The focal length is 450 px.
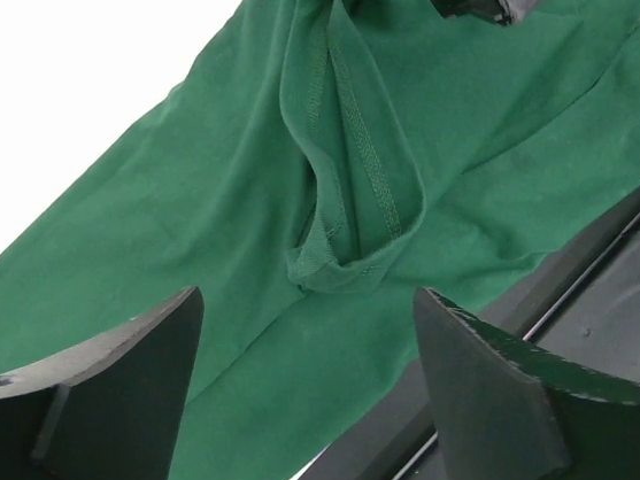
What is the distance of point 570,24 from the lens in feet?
0.748

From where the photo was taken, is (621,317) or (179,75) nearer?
(621,317)

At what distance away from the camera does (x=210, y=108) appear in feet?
0.817

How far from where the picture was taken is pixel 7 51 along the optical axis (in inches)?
11.61

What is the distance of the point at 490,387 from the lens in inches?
3.46

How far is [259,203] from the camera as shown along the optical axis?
0.232 metres

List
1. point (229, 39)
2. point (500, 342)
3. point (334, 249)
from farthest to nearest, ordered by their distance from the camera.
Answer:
1. point (229, 39)
2. point (334, 249)
3. point (500, 342)

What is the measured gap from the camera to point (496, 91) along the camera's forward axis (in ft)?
0.740

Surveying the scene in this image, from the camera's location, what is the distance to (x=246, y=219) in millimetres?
237

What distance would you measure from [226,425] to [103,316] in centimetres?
9.3

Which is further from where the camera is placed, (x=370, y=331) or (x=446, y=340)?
(x=370, y=331)

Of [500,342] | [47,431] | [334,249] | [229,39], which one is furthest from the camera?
[229,39]

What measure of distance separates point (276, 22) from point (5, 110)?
194 mm

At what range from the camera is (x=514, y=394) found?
78 millimetres

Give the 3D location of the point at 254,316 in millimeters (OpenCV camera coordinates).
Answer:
(-35, 40, 237)

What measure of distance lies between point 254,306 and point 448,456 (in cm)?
14.2

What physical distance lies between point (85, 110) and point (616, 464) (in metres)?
0.310

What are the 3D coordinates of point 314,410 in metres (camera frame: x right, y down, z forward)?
(-0.003, 0.087, 0.228)

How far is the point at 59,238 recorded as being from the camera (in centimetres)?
26.1

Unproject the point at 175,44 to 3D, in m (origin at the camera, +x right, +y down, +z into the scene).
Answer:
(-0.090, -0.121, 0.277)

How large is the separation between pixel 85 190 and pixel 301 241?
0.139 metres

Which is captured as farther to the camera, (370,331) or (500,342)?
(370,331)

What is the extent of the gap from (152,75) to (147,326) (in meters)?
0.219
